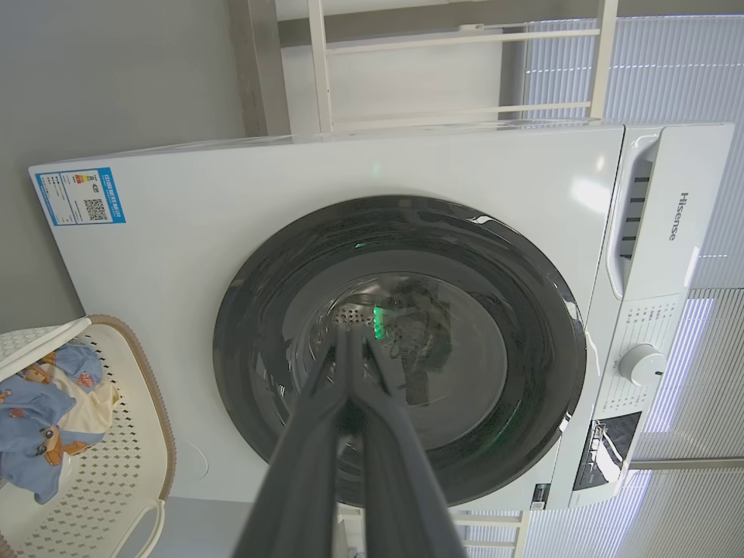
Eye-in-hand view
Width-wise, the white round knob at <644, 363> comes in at 4.8 cm.
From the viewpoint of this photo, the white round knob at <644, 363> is 45.8 cm away.
